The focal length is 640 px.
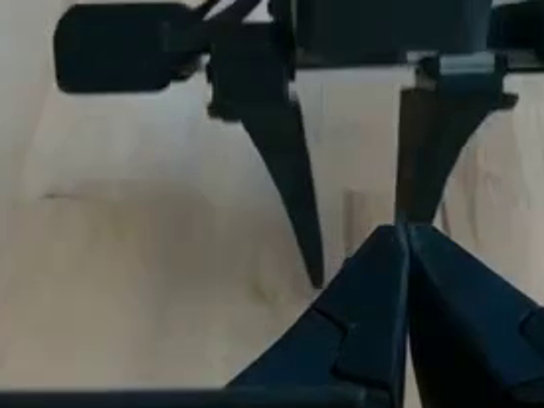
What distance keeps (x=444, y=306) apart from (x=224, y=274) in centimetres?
18.4

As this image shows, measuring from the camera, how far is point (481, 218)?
27.8 centimetres

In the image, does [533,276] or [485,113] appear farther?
[533,276]

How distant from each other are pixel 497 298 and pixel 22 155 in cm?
24.1

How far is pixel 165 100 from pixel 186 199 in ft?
0.173

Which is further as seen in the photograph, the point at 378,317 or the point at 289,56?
the point at 289,56

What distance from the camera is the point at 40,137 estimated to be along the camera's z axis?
0.929 ft

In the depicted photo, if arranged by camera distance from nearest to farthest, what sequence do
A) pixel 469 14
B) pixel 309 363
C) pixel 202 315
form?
pixel 309 363 < pixel 469 14 < pixel 202 315

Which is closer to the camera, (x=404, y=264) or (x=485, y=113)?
(x=404, y=264)

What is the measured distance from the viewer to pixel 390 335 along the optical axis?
69mm

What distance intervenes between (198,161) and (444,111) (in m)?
0.117

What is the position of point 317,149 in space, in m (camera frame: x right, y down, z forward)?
(0.021, -0.025, 0.291)

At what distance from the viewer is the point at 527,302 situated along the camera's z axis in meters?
0.076

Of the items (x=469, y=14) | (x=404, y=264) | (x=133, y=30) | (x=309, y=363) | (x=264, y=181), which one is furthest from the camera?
(x=264, y=181)

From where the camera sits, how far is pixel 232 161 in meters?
0.284

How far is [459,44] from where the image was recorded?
0.153m

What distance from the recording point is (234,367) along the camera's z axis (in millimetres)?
241

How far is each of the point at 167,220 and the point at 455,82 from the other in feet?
0.422

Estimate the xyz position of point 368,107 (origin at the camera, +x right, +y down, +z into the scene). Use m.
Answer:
(0.047, -0.046, 0.305)

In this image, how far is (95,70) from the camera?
193 millimetres

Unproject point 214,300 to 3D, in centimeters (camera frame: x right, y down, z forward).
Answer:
(-2.1, 3.6, 25.3)

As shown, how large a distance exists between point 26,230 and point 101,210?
0.092ft

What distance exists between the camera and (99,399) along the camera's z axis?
0.124 ft
